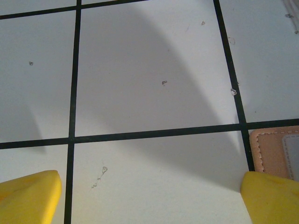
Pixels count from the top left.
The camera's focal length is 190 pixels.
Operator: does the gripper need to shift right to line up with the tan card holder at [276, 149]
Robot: Yep.
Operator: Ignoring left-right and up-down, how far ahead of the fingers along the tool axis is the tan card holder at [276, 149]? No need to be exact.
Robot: Approx. 1 cm.
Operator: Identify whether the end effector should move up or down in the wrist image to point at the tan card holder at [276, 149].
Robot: Needs to go up.
